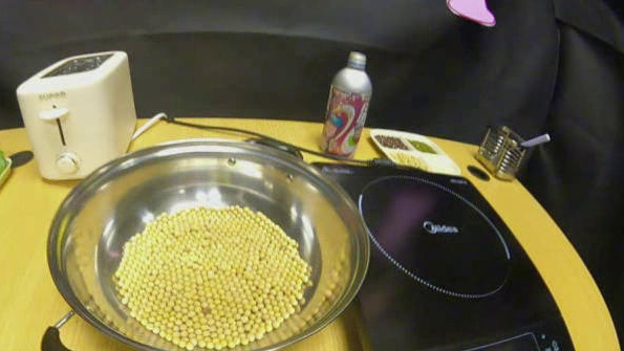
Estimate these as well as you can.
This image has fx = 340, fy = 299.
Estimate the distance between the camera and the black induction cooktop near x=452, y=277.
a. 3.1 cm b. 29.3 cm c. 6.6 cm d. 13.9 cm
b. 29.3 cm

Please determine how far apart the surface at x=214, y=203 and the black induction cooktop near x=452, y=277 are.
a. 38.0 cm b. 17.7 cm c. 12.1 cm d. 25.9 cm
d. 25.9 cm

How far off is the surface at x=170, y=288 from whoever took this picture?
a. 9.1 cm b. 15.1 cm c. 25.0 cm d. 5.5 cm
c. 25.0 cm

